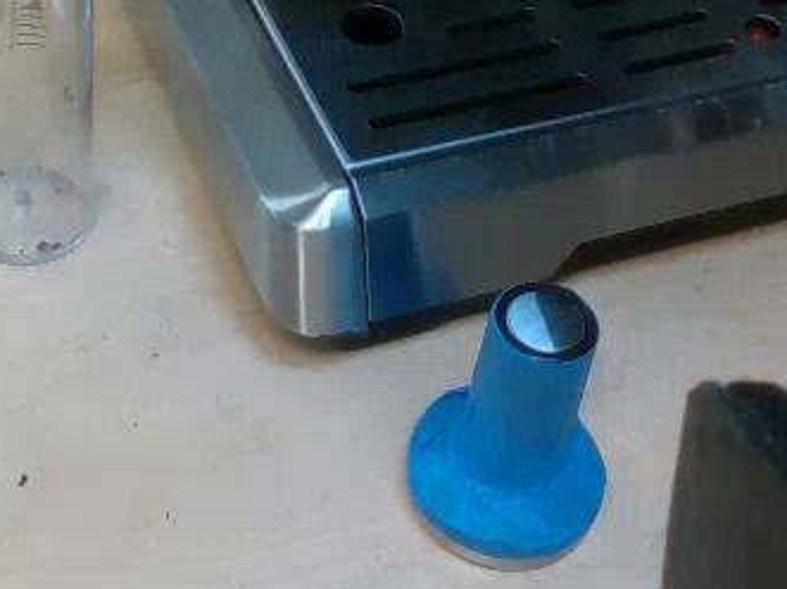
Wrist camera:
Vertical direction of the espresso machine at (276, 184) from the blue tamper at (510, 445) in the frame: up
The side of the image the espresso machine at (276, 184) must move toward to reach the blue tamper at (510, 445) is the right.
